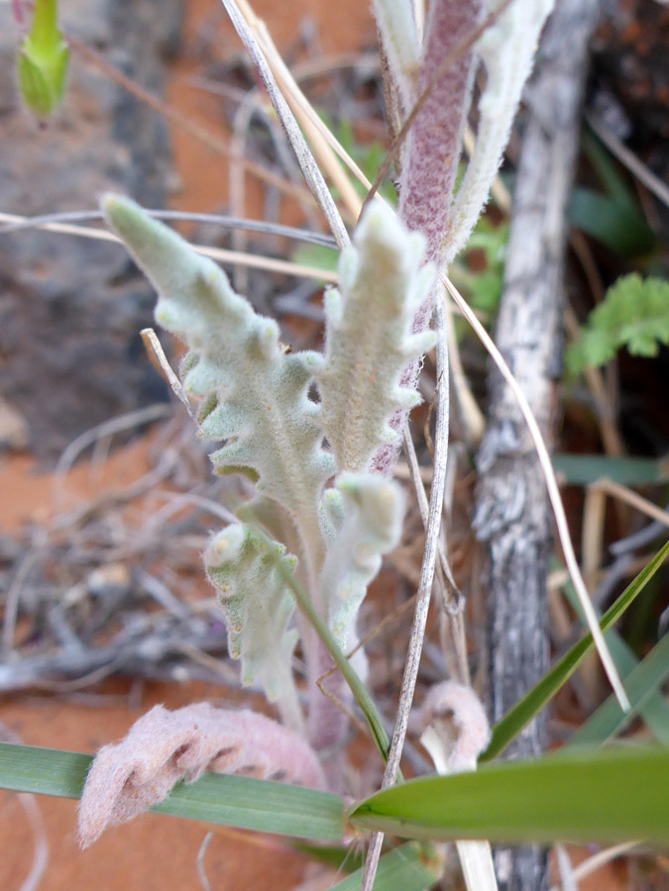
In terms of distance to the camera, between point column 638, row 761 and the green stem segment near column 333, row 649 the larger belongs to the green stem segment near column 333, row 649.
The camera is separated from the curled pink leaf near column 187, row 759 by 3.8 in.
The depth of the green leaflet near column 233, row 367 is 3.5 in.
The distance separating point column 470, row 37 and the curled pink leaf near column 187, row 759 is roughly 2.8 in.
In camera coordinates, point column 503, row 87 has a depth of 3.2 in.
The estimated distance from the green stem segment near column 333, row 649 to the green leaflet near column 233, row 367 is 1.1 in.
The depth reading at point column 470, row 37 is 3.1 in.
